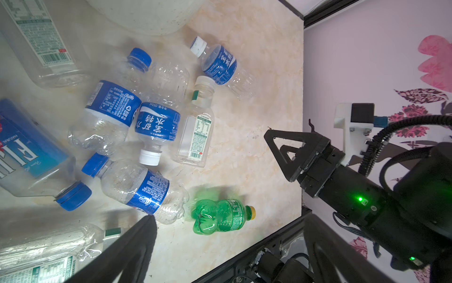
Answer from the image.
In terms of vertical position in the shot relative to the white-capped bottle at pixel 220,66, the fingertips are further down.
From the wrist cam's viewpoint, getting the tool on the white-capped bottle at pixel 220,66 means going up.
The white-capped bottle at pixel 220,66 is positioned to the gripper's left.
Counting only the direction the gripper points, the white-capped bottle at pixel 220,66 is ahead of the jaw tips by 0.272 metres.
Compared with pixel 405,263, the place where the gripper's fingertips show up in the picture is higher.
